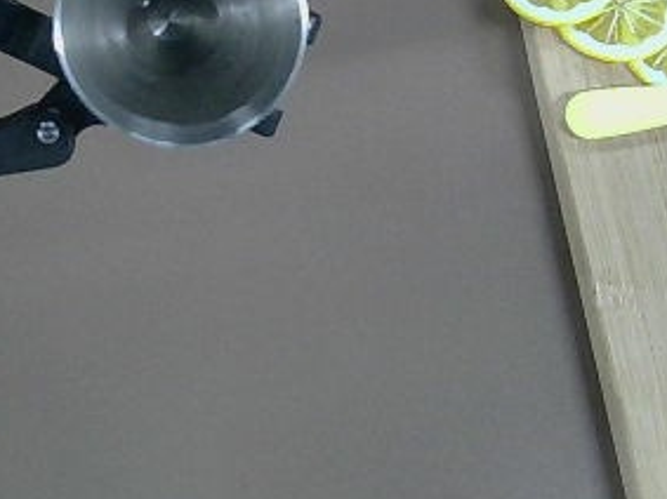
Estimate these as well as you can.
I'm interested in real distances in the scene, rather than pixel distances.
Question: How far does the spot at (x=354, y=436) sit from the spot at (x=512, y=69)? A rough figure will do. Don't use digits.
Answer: nineteen centimetres

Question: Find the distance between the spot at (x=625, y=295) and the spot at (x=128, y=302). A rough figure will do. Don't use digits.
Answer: twenty-two centimetres

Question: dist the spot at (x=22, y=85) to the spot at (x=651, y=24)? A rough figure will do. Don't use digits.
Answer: thirty centimetres

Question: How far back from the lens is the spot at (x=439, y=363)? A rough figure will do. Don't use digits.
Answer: fifty centimetres

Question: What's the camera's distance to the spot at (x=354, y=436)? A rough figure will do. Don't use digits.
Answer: forty-nine centimetres

